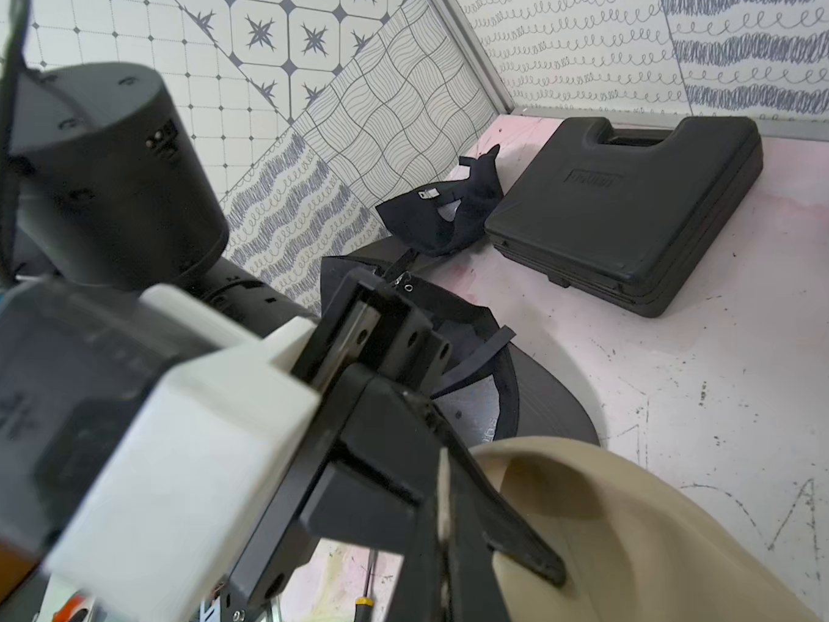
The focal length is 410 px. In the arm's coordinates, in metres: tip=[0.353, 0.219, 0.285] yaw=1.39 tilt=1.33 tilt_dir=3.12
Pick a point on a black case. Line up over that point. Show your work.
Black case: pixel (621, 202)
Going straight down, the gripper lands at: (441, 519)
Offset right in the picture ≈ 0.084 m
Offset up in the picture ≈ 0.313 m
Picture right, in the arm's axes = (cos(yaw), sin(yaw)) = (cos(1.39), sin(1.39)) = (0.180, 0.984)
Picture up, in the arm's axes = (-sin(yaw), cos(yaw)) = (-0.984, 0.180)
Move = offset right * picture right + offset up * picture up = 0.084 * (0.180, 0.984) + 0.313 * (-0.984, 0.180) = (-0.293, 0.139) m
Target = tip + move = (0.353, 0.219) + (-0.293, 0.139) = (0.060, 0.358) m
Distance to move = sqrt((-0.293)^2 + 0.139^2) = 0.324 m
Lined up already (within 0.02 m)? 0.324 >= 0.02, so no
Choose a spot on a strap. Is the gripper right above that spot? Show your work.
Strap: pixel (478, 362)
Going straight down, the gripper lands at: (441, 519)
Offset right in the picture ≈ -0.093 m (measured parallel to the ground, though from here the point appears right of the landing spot)
Offset up in the picture ≈ 0.216 m
Picture right, in the arm's axes = (cos(yaw), sin(yaw)) = (cos(1.39), sin(1.39)) = (0.180, 0.984)
Picture up, in the arm's axes = (-sin(yaw), cos(yaw)) = (-0.984, 0.180)
Move = offset right * picture right + offset up * picture up = -0.093 * (0.180, 0.984) + 0.216 * (-0.984, 0.180) = (-0.229, -0.053) m
Target = tip + move = (0.353, 0.219) + (-0.229, -0.053) = (0.124, 0.166) m
Distance to move = sqrt((-0.229)^2 + (-0.053)^2) = 0.235 m
Lined up (within 0.02 m)? 0.235 >= 0.02, so no
